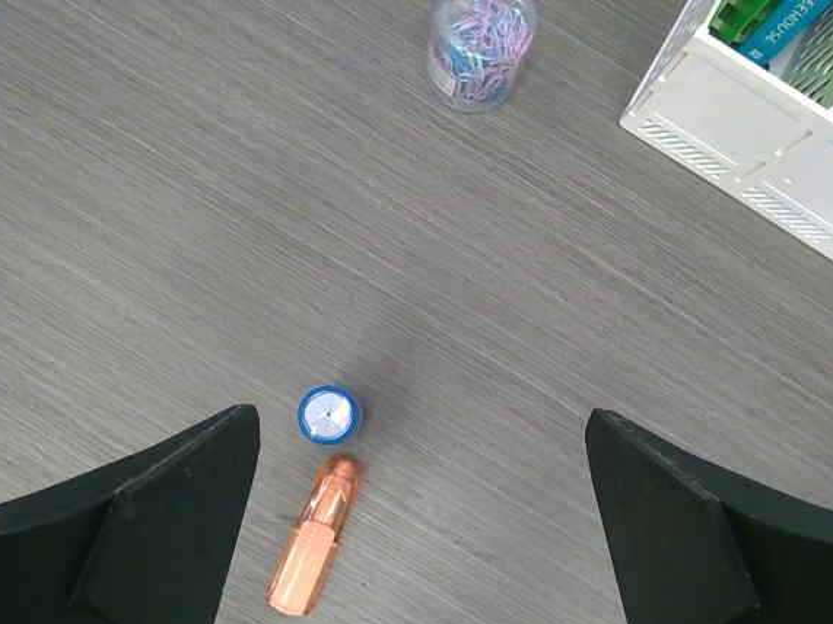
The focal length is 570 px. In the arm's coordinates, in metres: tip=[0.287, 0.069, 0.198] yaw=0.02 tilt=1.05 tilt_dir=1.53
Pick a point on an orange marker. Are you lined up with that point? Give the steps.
Orange marker: at (296, 586)
Where the gripper would land if it went straight down: (385, 435)
Error right in the picture ~ -0.045 m
Error up in the picture ~ -0.080 m
Picture right, in the arm's axes = (cos(yaw), sin(yaw)) = (cos(0.02), sin(0.02)) = (1.000, 0.020)
Picture up, in the arm's axes = (-sin(yaw), cos(yaw)) = (-0.020, 1.000)
Move = error right * picture right + error up * picture up = -0.045 * (1.000, 0.020) + (-0.080) * (-0.020, 1.000) = (-0.043, -0.081) m
New position = tip + move = (0.287, 0.069) + (-0.043, -0.081) = (0.244, -0.012) m
Length of the move = sqrt((-0.043)**2 + (-0.081)**2) = 0.092 m
Lined up (within 0.02 m)? 0.092 >= 0.02, so no
